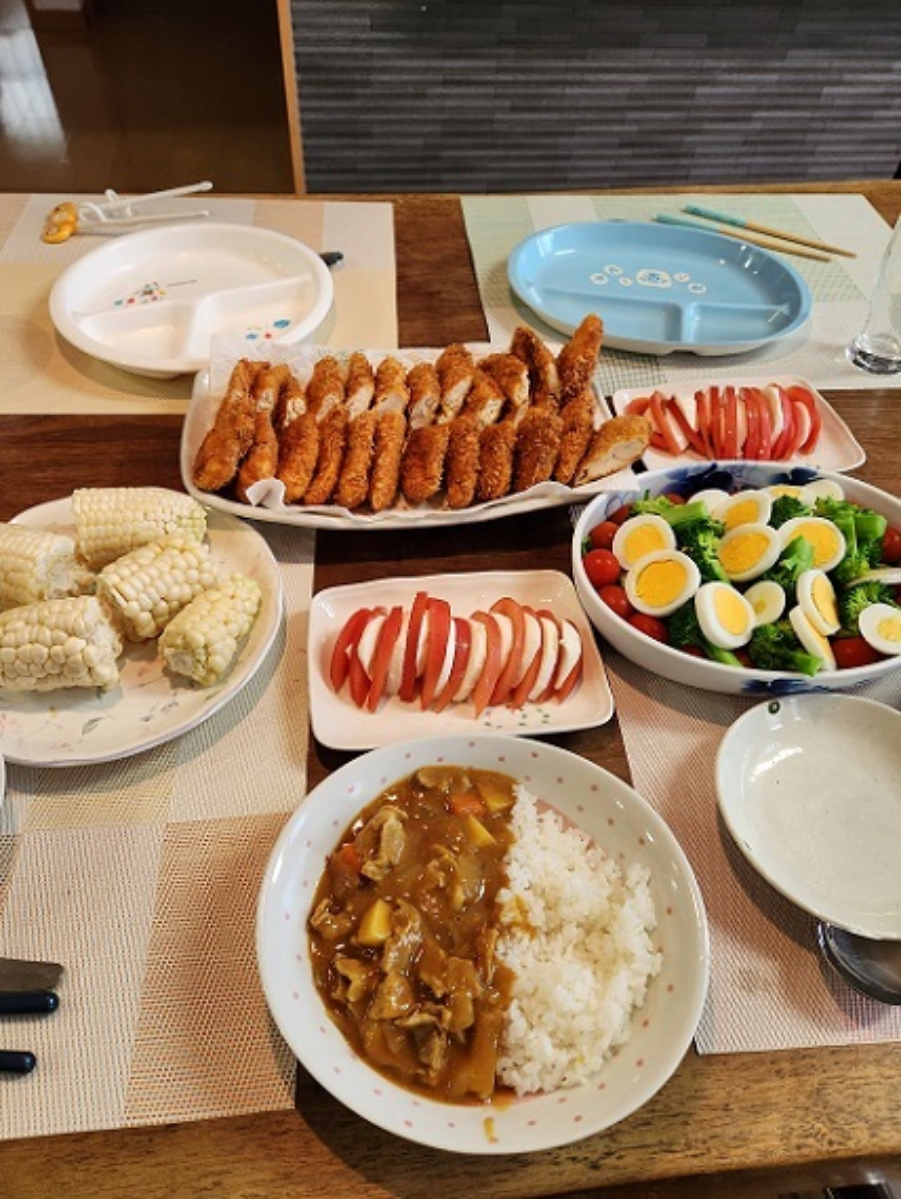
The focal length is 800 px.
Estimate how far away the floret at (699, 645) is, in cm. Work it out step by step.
Edges: (680, 608), (739, 664)
Real size ≈ 5.1 cm
Apparent size = √((739 - 680)² + (664 - 608)²) = 81 px
Depth = focal length · real size / apparent size = 800 · 5.1 / 81 = 50.4 cm
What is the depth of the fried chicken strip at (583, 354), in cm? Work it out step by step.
Edges: (588, 315), (565, 403)
Real size ≈ 7.5 cm
Apparent size = √((588 - 565)² + (403 - 315)²) = 91 px
Depth = focal length · real size / apparent size = 800 · 7.5 / 91 = 65.9 cm
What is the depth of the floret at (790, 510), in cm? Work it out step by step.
Edges: (769, 523), (809, 505)
Real size ≈ 3.1 cm
Apparent size = √((809 - 769)² + (523 - 505)²) = 44 px
Depth = focal length · real size / apparent size = 800 · 3.1 / 44 = 56.4 cm
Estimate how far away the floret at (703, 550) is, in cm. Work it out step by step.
Edges: (702, 517), (702, 583)
Real size ≈ 4.5 cm
Apparent size = 583 - 517 = 66 px
Depth = focal length · real size / apparent size = 800 · 4.5 / 66 = 54.5 cm
